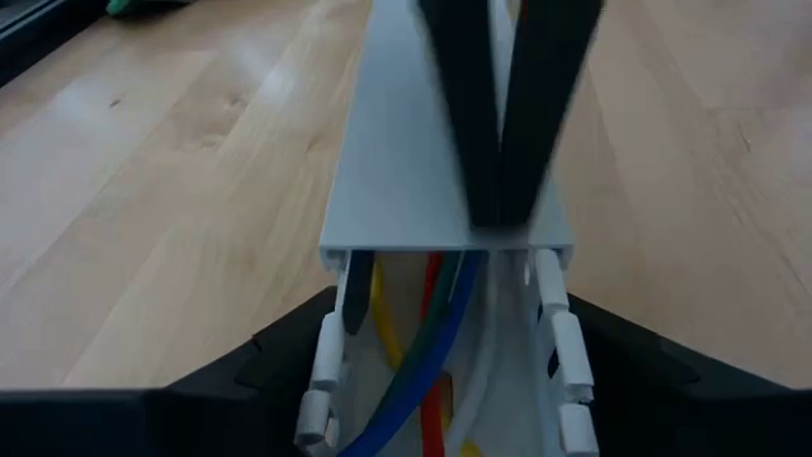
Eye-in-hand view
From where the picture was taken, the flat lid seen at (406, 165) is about one hundred millimetres away.
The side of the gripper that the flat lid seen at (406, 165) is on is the left.
